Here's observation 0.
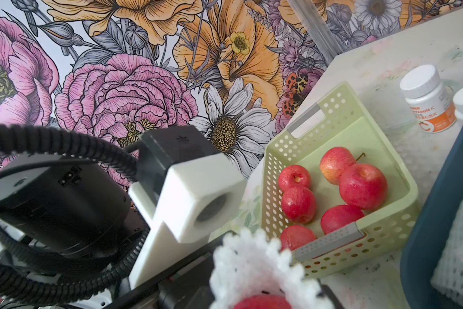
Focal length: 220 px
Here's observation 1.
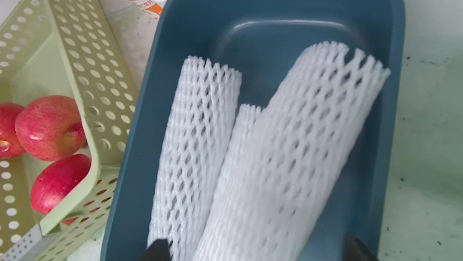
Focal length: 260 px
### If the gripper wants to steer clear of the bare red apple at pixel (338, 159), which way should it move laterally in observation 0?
Left

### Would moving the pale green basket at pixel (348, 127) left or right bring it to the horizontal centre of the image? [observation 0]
Left

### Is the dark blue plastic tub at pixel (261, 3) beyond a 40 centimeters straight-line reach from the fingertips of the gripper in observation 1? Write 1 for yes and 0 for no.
0

